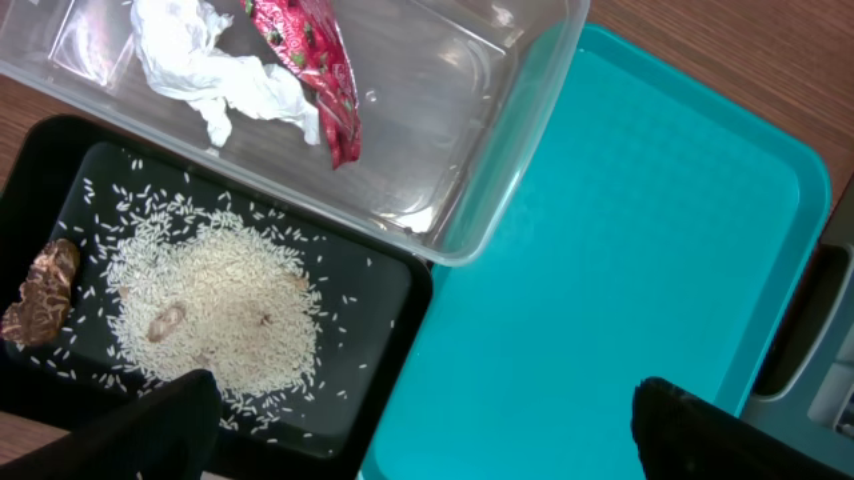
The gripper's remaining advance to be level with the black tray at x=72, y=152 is twenty-one centimetres.
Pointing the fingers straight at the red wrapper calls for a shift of nine centimetres left and eight centimetres up.
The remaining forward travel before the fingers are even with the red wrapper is twenty-four centimetres.
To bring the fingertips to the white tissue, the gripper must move fourteen centimetres left, five centimetres up and twenty-two centimetres forward.
